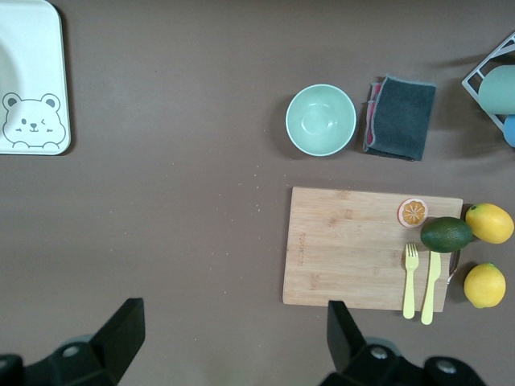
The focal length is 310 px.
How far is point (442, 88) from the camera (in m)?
0.568
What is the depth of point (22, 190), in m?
0.597
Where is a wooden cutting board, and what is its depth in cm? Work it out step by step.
Location: (361, 245)
Endpoints: (368, 308), (376, 193)
Size in the image = sqrt((376 - 368)^2 + (308 - 193)^2) = 115 px
Real size ≈ 23.5 cm
Depth = focal length * real size / size in the image = 310 * 23.5 / 115 = 63.3 cm
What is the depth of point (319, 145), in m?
0.561
